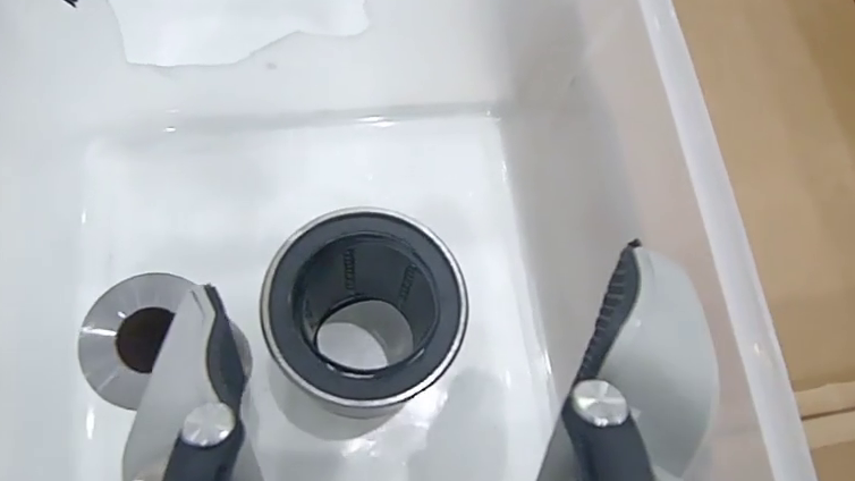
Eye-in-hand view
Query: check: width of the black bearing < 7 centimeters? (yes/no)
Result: yes
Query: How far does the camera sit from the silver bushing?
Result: 14.4 centimeters
